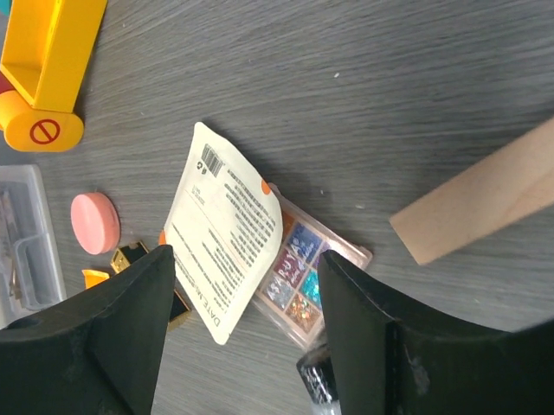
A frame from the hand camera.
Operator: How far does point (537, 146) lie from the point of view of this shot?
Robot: 131 mm
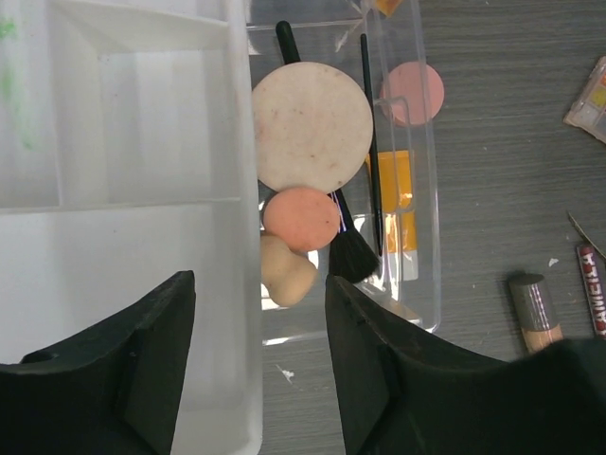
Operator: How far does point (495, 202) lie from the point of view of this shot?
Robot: 406 mm
